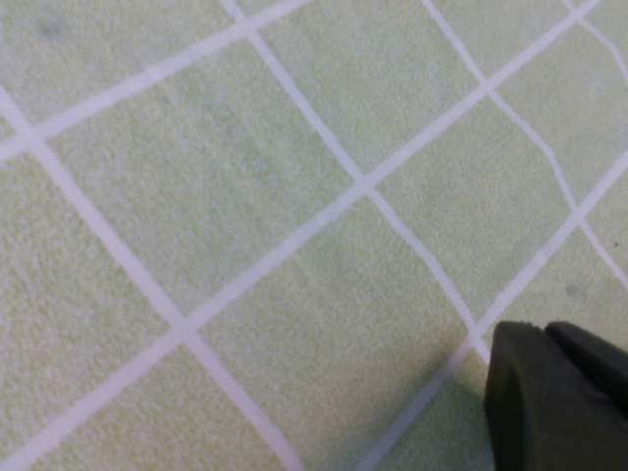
The range from the camera to the spot at pixel x=255, y=237 is 4.2 in.
The depth of the spot at pixel x=277, y=216 is 4.4 in.
The distance of the spot at pixel x=147, y=218 from the spot at pixel x=255, y=237 is about 0.8 in.
From the lens, the spot at pixel x=147, y=218 is about 4.0 in away.
The spot at pixel x=277, y=216 and the spot at pixel x=253, y=425 sit about 1.5 in from each other.
The spot at pixel x=480, y=302 appears at a camera distance of 5.0 in.
For the spot at pixel x=435, y=143 versus the spot at pixel x=253, y=425, closer to the camera is the spot at pixel x=253, y=425.
The segment joining the spot at pixel x=480, y=302 and the spot at pixel x=440, y=87 has a length of 2.0 in.
